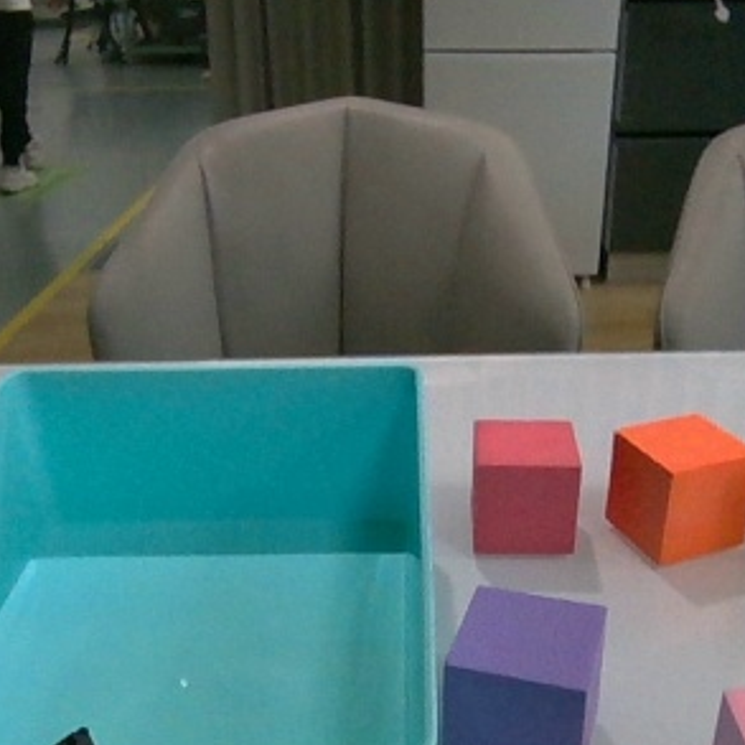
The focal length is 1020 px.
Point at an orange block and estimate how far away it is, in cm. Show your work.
Pixel: (682, 474)
Endpoints: (673, 559), (689, 415)
Size in the image = √((689 - 673)² + (559 - 415)²) = 145 px
Real size ≈ 8.5 cm
Depth = focal length · real size / size in the image = 1020 · 8.5 / 145 = 59.8 cm
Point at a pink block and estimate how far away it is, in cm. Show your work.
Pixel: (530, 466)
Endpoints: (526, 420), (526, 553)
Size in the image = 553 - 420 = 133 px
Real size ≈ 7.7 cm
Depth = focal length · real size / size in the image = 1020 · 7.7 / 133 = 59.1 cm
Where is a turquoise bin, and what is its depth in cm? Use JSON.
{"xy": [174, 563], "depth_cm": 58.5}
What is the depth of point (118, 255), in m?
0.987
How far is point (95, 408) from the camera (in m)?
0.578
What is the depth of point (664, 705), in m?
0.478
